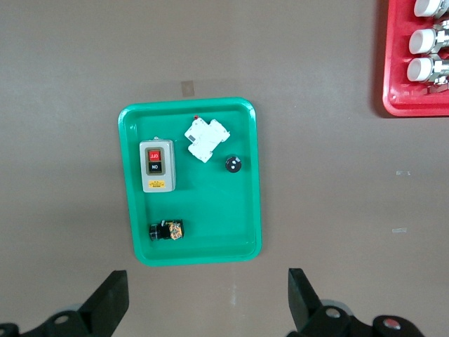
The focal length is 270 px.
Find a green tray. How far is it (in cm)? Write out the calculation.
Position in the image: (210, 225)
Endpoints: (185, 99), (195, 263)
Size in the image = sqrt((195 - 185)**2 + (263 - 99)**2) = 164 px
Actual size ~ 33.2 cm
Depth = focal length * actual size / size in the image = 270 * 33.2 / 164 = 54.7 cm
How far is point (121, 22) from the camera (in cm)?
50.9
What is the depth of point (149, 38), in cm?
51.4
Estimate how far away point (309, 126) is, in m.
0.544
